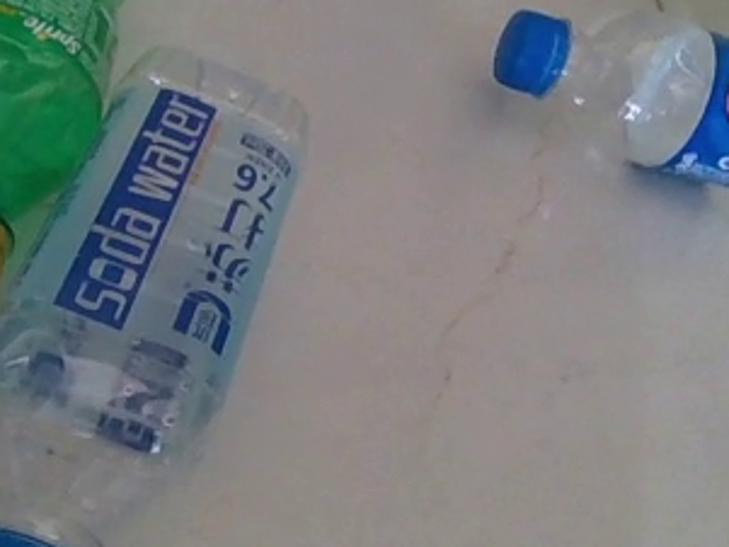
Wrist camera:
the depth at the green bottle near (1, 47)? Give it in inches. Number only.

9.3

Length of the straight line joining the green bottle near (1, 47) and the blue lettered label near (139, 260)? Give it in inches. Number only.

2.8

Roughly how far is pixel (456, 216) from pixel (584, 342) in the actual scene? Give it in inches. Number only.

2.5

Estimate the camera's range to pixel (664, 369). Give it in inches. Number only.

13.4

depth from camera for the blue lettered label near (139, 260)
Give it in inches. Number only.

8.5

